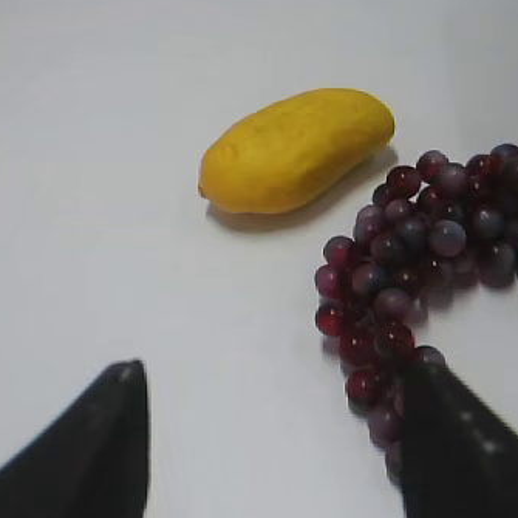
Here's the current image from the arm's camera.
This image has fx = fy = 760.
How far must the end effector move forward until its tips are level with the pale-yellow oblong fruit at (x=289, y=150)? Around 0.333 metres
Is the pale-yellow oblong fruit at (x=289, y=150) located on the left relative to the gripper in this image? Nope
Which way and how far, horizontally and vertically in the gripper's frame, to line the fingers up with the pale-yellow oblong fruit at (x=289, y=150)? 0.012 metres right; 0.049 metres down
